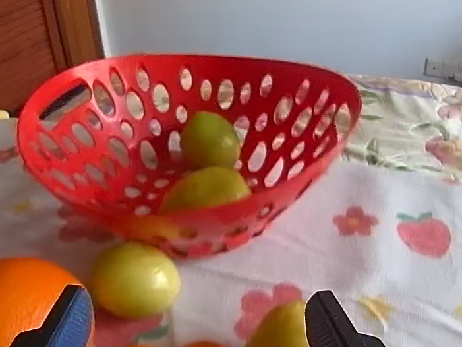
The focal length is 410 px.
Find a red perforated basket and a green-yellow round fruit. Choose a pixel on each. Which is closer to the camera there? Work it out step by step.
Red perforated basket: pixel (104, 153), depth ≈ 35.0 cm
Green-yellow round fruit: pixel (134, 281), depth ≈ 22.9 cm
Compare the depths: 22.9 < 35.0
Closer: green-yellow round fruit
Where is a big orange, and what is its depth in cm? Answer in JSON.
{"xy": [5, 299], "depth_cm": 17.6}
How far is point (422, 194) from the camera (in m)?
0.323
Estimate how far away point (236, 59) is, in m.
0.370
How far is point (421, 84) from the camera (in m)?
1.064
